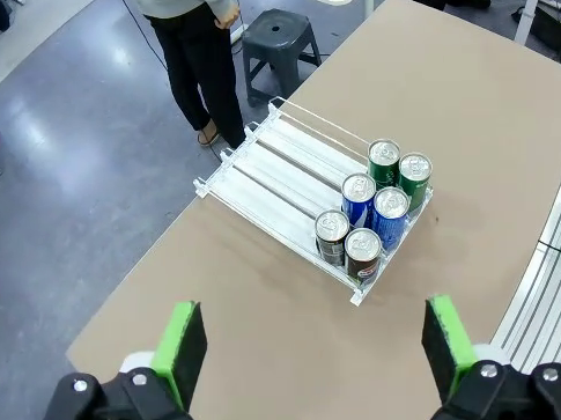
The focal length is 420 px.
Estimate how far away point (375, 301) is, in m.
0.664
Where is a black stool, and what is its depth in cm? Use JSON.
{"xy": [275, 39], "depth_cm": 172.3}
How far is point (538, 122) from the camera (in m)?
0.826
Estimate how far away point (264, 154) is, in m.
0.825
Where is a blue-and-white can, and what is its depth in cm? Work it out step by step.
Position in the image: (357, 188)
Edges: (342, 200), (373, 200)
Size in the image = 373 − 342 = 31 px
Physical size ≈ 4.4 cm
Distance = focal length × physical size ÷ size in the image = 420 × 4.4 ÷ 31 = 59.6 cm
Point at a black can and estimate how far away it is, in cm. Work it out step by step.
Position in the image: (363, 248)
Edges: (346, 256), (379, 256)
Size in the image = 379 − 346 = 33 px
Physical size ≈ 4.8 cm
Distance = focal length × physical size ÷ size in the image = 420 × 4.8 ÷ 33 = 61.1 cm
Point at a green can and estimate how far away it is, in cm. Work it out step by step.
Position in the image: (414, 167)
Edges: (398, 181), (428, 183)
Size in the image = √((428 − 398)² + (183 − 181)²) = 30 px
Physical size ≈ 4.7 cm
Distance = focal length × physical size ÷ size in the image = 420 × 4.7 ÷ 30 = 65.8 cm
